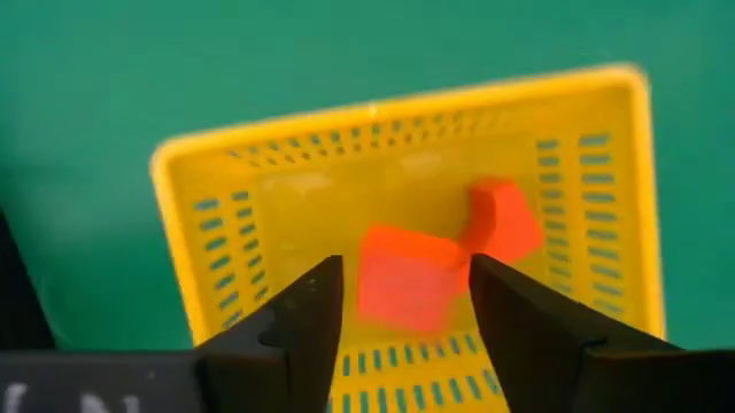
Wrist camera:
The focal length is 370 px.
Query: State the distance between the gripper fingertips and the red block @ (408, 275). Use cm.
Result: roughly 2.8 centimetres
